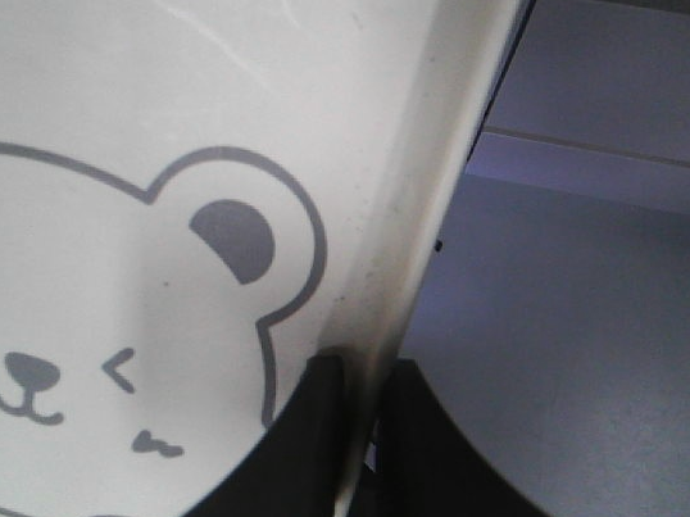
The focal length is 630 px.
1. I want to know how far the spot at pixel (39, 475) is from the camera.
0.144 m.
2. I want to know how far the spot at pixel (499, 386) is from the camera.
0.931 m.
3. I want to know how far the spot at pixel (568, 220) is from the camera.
1.069 m.
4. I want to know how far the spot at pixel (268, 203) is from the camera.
0.118 m.
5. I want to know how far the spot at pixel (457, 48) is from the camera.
0.107 m.
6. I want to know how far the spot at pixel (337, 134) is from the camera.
0.113 m.
